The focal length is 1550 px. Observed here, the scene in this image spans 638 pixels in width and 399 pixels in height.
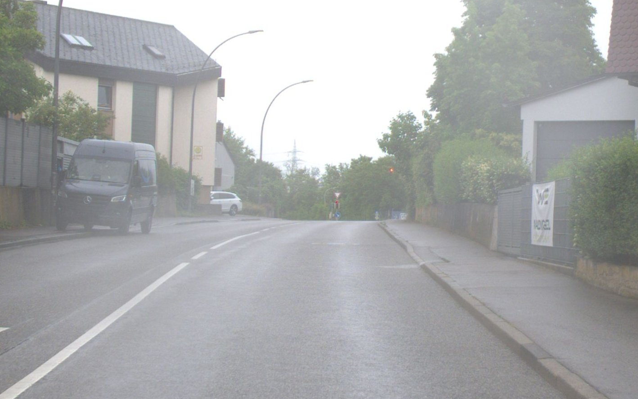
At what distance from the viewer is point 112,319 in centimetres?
1668

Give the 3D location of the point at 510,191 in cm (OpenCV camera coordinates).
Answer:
(400, -17, 3230)

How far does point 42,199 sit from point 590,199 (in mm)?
25853

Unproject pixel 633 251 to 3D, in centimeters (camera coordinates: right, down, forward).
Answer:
(362, 59, 1774)

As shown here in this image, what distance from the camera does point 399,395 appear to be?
1085 centimetres

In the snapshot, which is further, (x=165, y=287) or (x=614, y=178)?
(x=165, y=287)

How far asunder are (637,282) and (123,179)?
26583 millimetres

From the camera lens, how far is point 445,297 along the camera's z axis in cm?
2023

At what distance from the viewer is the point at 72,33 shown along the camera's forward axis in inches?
1800

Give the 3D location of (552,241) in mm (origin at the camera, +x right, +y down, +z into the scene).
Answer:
(3759, 675, 24807)

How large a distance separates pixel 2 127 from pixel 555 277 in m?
20.3

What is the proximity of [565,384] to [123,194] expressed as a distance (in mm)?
32129

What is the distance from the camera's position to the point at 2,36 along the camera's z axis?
1550 inches

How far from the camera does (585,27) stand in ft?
218

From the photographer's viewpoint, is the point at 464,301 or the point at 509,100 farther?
the point at 509,100

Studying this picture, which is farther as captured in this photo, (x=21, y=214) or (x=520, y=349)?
(x=21, y=214)

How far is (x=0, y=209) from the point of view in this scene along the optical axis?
38.5 m

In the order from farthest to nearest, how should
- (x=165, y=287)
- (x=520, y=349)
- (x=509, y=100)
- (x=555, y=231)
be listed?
1. (x=509, y=100)
2. (x=555, y=231)
3. (x=165, y=287)
4. (x=520, y=349)

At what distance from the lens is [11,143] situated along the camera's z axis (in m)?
40.1

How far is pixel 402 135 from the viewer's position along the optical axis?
72269 millimetres

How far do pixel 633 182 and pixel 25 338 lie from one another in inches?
285

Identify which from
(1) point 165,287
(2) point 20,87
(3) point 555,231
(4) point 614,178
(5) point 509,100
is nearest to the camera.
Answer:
(4) point 614,178

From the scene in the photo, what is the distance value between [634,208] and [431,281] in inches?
237
